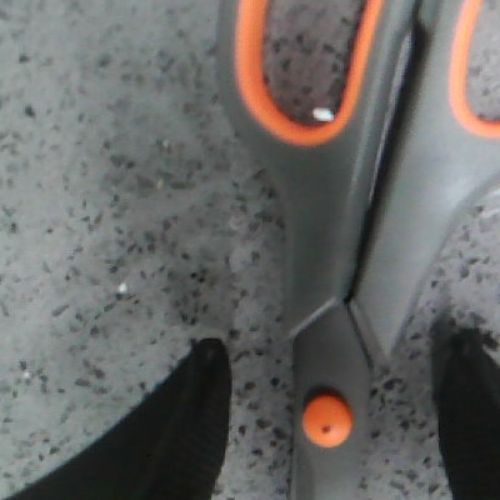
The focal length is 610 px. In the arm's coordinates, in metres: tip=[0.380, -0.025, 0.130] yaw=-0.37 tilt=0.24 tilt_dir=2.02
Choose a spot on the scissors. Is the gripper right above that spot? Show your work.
Scissors: at (363, 185)
Going straight down, the gripper lands at: (342, 367)
Offset right in the picture ≈ 0.002 m
Offset up in the picture ≈ 0.037 m
Picture right, in the arm's axes = (cos(yaw), sin(yaw)) = (cos(-0.37), sin(-0.37)) = (0.932, -0.362)
Picture up, in the arm's axes = (-sin(yaw), cos(yaw)) = (0.362, 0.932)
Move = offset right × picture right + offset up × picture up = 0.002 × (0.932, -0.362) + 0.037 × (0.362, 0.932) = (0.015, 0.034) m
New position = tip + move = (0.380, -0.025) + (0.015, 0.034) = (0.395, 0.009) m
Length of the move = √(0.015² + 0.034²) = 0.037 m
Lined up (within 0.02 m)? 0.037 ≥ 0.02, so no
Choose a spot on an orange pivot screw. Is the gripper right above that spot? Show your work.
Orange pivot screw: at (328, 418)
Going straight down, the gripper lands at: (342, 367)
Offset right in the picture ≈ -0.003 m
Offset up in the picture ≈ -0.010 m
Picture right, in the arm's axes = (cos(yaw), sin(yaw)) = (cos(-0.37), sin(-0.37)) = (0.932, -0.362)
Picture up, in the arm's axes = (-sin(yaw), cos(yaw)) = (0.362, 0.932)
Move = offset right × picture right + offset up × picture up = -0.003 × (0.932, -0.362) + (-0.010) × (0.362, 0.932) = (-0.006, -0.008) m
New position = tip + move = (0.380, -0.025) + (-0.006, -0.008) = (0.374, -0.033) m
Length of the move = √((-0.006)² + (-0.008)²) = 0.010 m
Lined up (within 0.02 m)? 0.010 < 0.02, so yes
